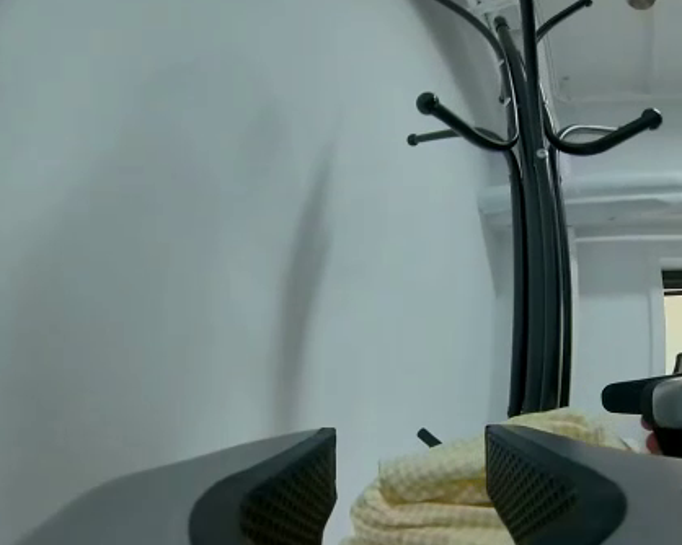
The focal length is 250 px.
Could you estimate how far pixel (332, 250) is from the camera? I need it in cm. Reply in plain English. From where the picture was taken, pixel (332, 250) is about 50.2 cm away.
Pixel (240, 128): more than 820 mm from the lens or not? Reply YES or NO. NO.
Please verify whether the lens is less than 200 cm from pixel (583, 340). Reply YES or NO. YES.
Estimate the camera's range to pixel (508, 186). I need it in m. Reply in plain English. From where the picture was taken, pixel (508, 186) is about 1.217 m away.
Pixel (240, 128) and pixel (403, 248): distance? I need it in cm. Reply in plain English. Between pixel (240, 128) and pixel (403, 248), the distance is 48.9 cm.
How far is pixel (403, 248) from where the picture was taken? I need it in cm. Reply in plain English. In camera coordinates, pixel (403, 248) has a depth of 69.0 cm.
